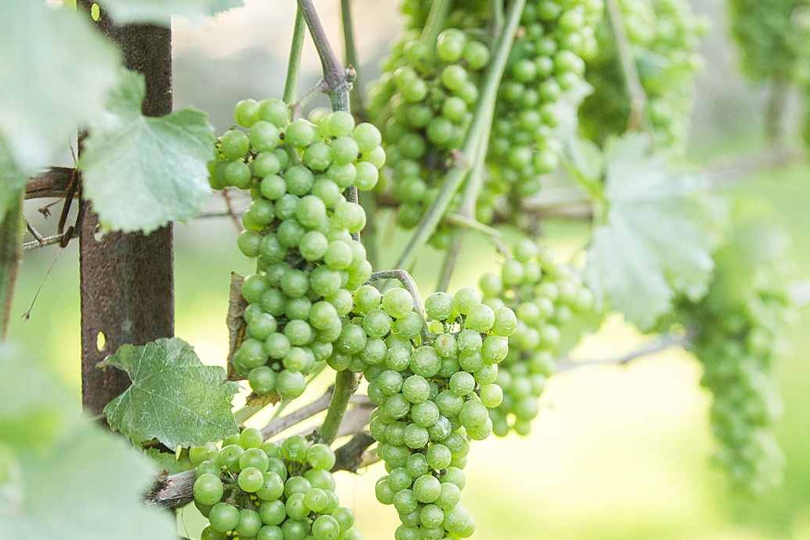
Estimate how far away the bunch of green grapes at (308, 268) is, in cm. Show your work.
Endpoints: (285, 103), (257, 395)
True span ≈ 13.1 cm
Span in pixels = √((285 − 257)² + (395 − 103)²) = 293 px
Focal length ≈ 2990 px
Distance from the camera = focal length × true span ÷ span in pixels = 2990 × 13.1 ÷ 293 = 133.7 cm
